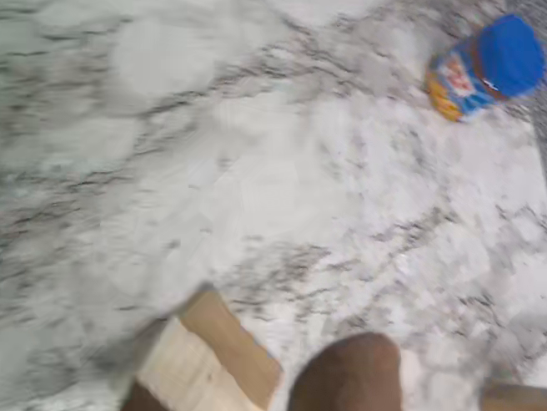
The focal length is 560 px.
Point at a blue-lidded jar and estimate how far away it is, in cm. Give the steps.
Location: (490, 68)
Opposite edges: (468, 38), (501, 100)
Size in pixels = √((501 - 468)² + (100 - 38)²) = 70 px
True size ≈ 5.0 cm
Depth = focal length · true size / size in pixels = 560 · 5.0 / 70 = 40.0 cm
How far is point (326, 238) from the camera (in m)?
0.371
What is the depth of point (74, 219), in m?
0.275
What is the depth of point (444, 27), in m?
0.493
